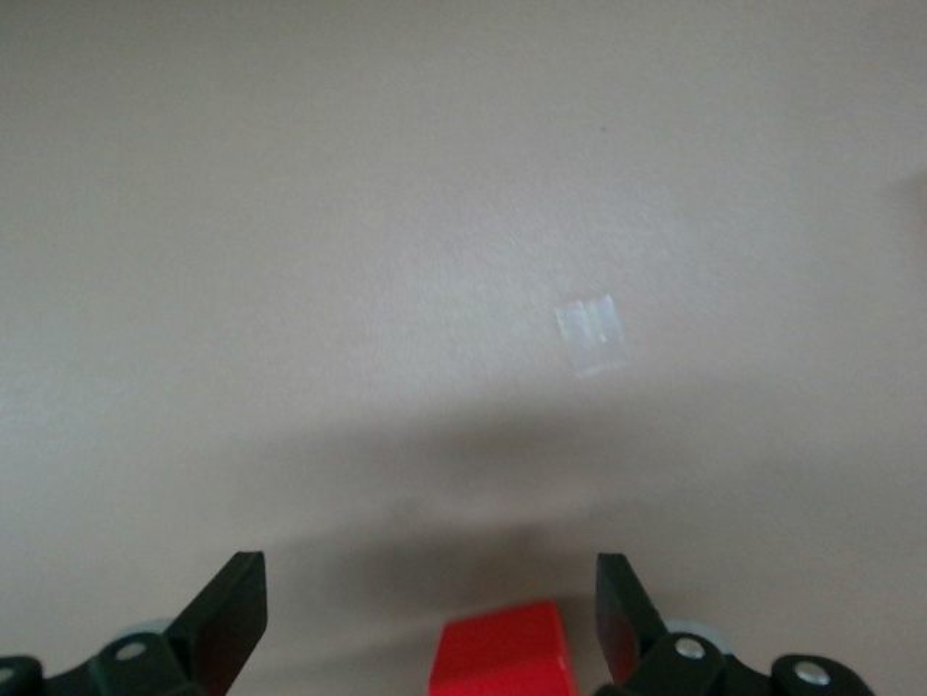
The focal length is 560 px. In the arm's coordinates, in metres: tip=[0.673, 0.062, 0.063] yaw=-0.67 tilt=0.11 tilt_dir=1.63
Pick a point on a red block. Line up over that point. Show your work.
Red block: pixel (510, 651)
Where the gripper would land: (457, 500)
Offset right in the image ≈ 0.022 m
Offset up in the image ≈ -0.047 m
Image right, in the arm's axes = (cos(yaw), sin(yaw)) = (cos(-0.67), sin(-0.67)) = (0.784, -0.621)
Image up, in the arm's axes = (-sin(yaw), cos(yaw)) = (0.621, 0.784)
Move = offset right · image right + offset up · image up = 0.022 · (0.784, -0.621) + (-0.047) · (0.621, 0.784) = (-0.012, -0.051) m
Target = tip + move = (0.673, 0.062) + (-0.012, -0.051) = (0.661, 0.011) m
Length of the move = √((-0.012)² + (-0.051)²) = 0.052 m
Already lined up (within 0.02 m)? 0.052 ≥ 0.02, so no
